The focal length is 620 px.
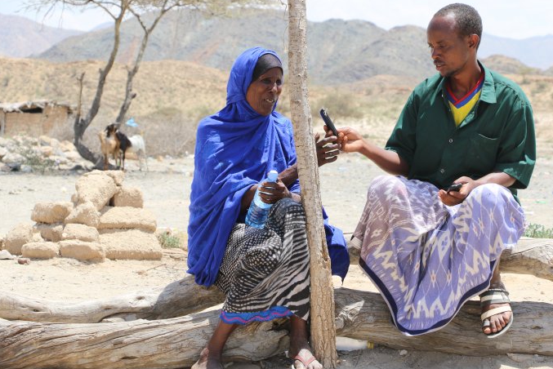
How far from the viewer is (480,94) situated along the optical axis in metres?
3.33

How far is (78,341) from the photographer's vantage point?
3.26m

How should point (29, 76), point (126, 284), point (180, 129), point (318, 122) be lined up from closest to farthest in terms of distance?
point (126, 284)
point (180, 129)
point (318, 122)
point (29, 76)

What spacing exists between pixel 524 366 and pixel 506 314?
35 cm

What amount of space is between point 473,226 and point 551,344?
88 centimetres

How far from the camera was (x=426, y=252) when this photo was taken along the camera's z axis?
3180 mm

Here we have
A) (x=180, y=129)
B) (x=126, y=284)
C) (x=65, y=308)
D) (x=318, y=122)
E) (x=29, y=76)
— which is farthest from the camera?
(x=29, y=76)

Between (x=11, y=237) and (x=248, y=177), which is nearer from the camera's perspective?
(x=248, y=177)

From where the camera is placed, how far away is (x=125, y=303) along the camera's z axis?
363cm

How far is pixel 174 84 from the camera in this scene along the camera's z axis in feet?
143

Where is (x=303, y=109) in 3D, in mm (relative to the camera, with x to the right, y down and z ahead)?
(132, -366, 3048)

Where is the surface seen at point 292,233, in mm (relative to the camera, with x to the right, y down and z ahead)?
(80, 241, 3043)

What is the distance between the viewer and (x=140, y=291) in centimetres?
374

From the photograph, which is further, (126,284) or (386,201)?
(126,284)

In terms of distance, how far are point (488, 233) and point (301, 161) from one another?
96 cm

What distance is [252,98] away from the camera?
353cm

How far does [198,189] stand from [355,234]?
904 mm

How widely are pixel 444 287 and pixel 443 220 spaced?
1.16 feet

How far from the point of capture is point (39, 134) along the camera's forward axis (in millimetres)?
20226

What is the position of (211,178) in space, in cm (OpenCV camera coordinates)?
(-35, -3, 336)

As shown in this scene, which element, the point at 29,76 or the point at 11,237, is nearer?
the point at 11,237

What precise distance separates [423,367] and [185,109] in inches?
1339

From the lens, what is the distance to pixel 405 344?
11.0 feet
